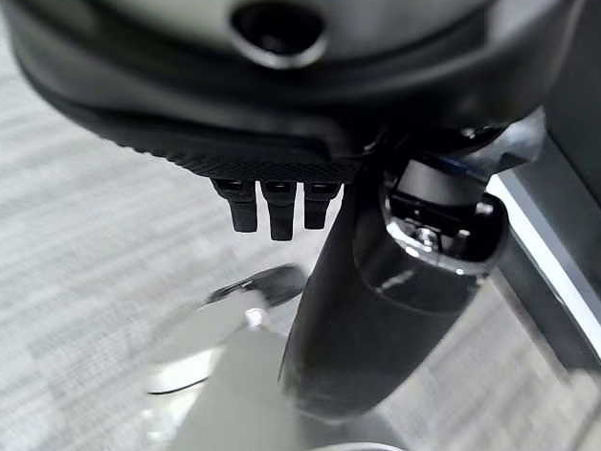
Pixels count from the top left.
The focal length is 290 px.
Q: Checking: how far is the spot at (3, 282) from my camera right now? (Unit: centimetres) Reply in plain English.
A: 49 cm.
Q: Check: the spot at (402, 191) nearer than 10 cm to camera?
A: Yes
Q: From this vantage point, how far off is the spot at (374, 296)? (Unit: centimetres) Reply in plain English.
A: 6 cm, roughly.
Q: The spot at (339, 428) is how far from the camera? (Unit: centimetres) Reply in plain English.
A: 12 cm or so.
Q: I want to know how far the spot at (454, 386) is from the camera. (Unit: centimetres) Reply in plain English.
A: Close to 63 cm.
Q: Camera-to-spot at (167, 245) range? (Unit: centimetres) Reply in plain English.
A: I'd say 57 cm.
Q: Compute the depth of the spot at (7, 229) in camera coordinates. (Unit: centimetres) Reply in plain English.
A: Looks like 51 cm.
